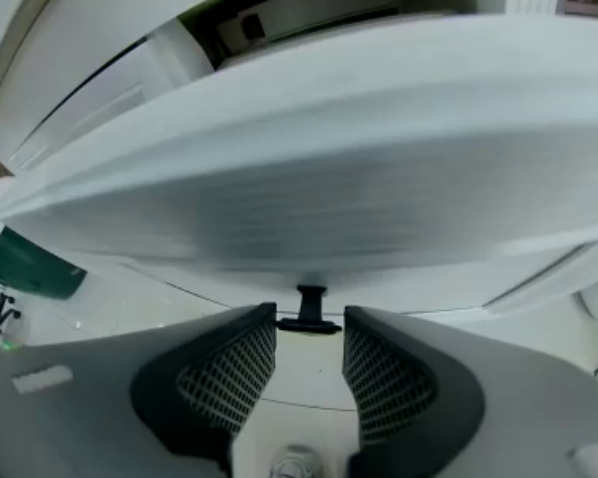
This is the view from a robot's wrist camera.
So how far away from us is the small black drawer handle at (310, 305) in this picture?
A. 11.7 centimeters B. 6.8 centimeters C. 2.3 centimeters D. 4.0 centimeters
A. 11.7 centimeters

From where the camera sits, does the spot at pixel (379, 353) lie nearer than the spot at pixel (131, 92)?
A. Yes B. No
A. Yes

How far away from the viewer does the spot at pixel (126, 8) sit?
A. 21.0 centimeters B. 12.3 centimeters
B. 12.3 centimeters

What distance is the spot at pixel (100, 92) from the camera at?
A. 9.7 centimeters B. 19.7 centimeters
B. 19.7 centimeters

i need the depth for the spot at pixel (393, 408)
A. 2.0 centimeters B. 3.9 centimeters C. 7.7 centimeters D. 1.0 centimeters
C. 7.7 centimeters

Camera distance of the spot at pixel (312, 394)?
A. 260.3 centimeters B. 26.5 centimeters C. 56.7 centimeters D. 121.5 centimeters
C. 56.7 centimeters

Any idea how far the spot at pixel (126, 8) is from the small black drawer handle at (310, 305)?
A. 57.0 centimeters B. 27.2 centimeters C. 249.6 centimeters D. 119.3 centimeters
B. 27.2 centimeters

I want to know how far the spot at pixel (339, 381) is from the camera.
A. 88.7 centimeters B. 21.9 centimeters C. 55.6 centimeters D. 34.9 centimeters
C. 55.6 centimeters

